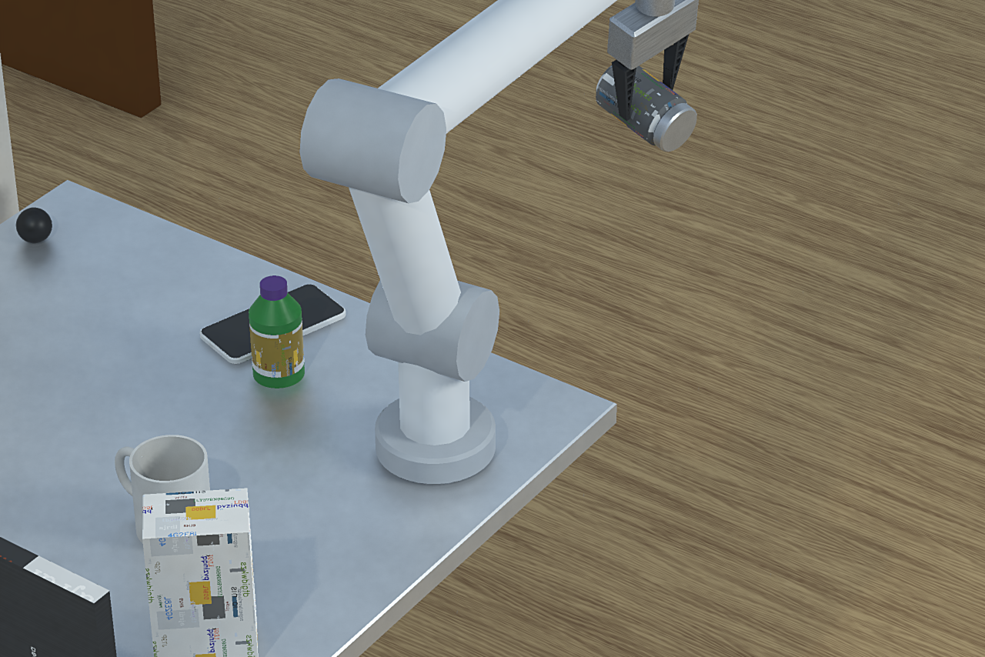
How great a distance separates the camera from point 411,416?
10.164 ft

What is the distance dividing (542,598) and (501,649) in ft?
0.417

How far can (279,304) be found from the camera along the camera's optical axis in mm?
3203

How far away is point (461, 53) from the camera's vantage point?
289.9 centimetres

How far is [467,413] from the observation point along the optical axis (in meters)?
3.115

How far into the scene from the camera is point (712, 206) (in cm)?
519.6

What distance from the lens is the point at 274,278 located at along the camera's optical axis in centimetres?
321.1

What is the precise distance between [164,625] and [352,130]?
0.514 m

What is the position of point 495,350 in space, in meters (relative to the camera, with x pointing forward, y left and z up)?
(4.845, -0.004, -0.036)

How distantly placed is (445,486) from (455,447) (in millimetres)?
43

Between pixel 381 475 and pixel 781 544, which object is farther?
pixel 781 544

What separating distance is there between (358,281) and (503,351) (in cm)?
32.5

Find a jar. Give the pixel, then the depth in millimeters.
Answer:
[650, 110], 3431 millimeters

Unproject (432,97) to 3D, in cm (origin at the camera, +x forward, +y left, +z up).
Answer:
(284.0, 5.8, 22.4)

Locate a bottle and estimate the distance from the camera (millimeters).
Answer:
(276,335), 3210 millimeters

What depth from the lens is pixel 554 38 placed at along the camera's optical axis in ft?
9.896

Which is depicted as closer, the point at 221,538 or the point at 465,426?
the point at 221,538

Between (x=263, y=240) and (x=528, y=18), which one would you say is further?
(x=263, y=240)

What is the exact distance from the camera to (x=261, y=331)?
3.211 m
